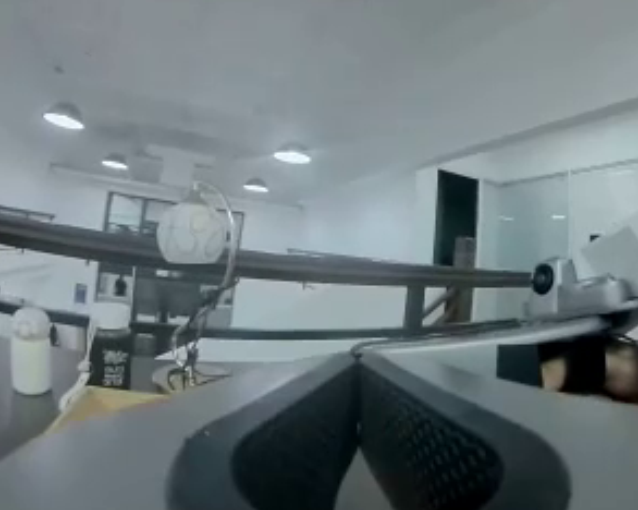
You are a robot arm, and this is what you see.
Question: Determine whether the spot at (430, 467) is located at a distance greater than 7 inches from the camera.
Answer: no

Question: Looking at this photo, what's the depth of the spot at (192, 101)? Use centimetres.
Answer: 437.1 centimetres

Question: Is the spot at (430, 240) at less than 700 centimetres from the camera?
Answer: yes

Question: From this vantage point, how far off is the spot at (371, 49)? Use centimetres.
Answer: 327.6 centimetres

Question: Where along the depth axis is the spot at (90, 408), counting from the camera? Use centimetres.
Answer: 38.3 centimetres

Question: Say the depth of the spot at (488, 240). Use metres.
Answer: 4.687 metres

